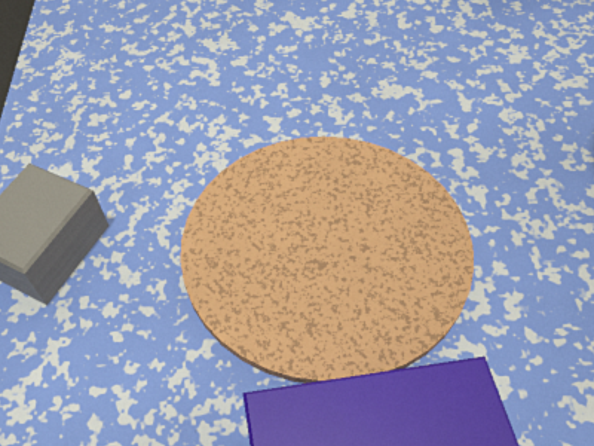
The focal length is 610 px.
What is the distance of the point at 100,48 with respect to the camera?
0.903 feet

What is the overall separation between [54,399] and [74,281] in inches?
1.65

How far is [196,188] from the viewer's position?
8.97 inches

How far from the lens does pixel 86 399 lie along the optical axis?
180mm

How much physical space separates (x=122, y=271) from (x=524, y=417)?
0.438ft

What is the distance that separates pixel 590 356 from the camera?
191mm

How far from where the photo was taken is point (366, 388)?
152mm

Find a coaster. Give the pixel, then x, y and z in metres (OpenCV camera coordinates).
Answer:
(327, 259), at (0.010, 0.012, 0.205)

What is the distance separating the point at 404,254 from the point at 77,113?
5.79 inches

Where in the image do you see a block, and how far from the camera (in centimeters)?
(382, 437), 14.5 centimeters

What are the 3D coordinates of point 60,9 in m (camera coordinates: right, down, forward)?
(-0.117, -0.105, 0.293)

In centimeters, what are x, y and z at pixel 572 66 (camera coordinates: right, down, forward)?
(11.0, -6.3, 26.4)

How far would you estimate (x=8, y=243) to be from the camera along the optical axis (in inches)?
7.31

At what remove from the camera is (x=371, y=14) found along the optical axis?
0.286 metres

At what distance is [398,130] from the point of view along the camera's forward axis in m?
0.244
